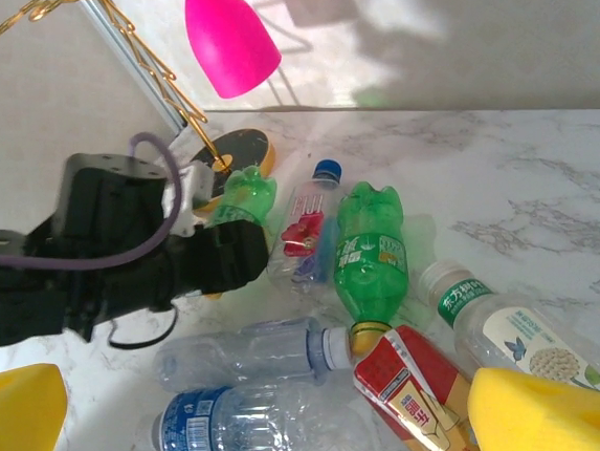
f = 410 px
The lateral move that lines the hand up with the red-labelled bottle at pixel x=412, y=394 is 0.089 m right.
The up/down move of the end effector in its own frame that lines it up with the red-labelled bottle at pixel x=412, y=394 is 0.127 m down.
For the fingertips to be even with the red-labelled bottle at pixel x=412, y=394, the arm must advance 0.119 m.
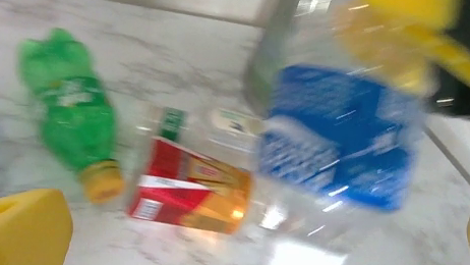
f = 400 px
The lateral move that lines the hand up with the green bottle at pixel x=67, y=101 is 0.157 m left.
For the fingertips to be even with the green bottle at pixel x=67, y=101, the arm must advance 0.190 m.
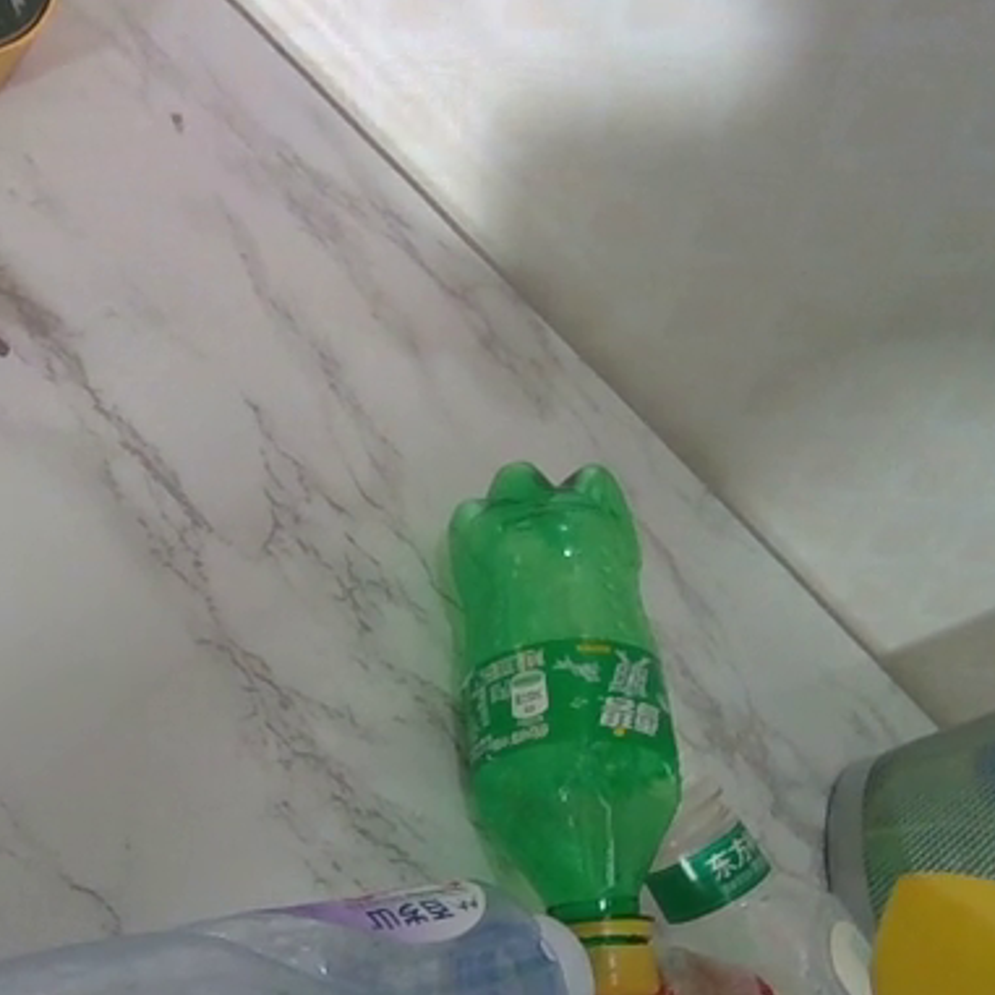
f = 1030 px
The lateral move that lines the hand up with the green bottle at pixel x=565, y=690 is 0.055 m right.
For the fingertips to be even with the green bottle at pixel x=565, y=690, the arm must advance 0.169 m.
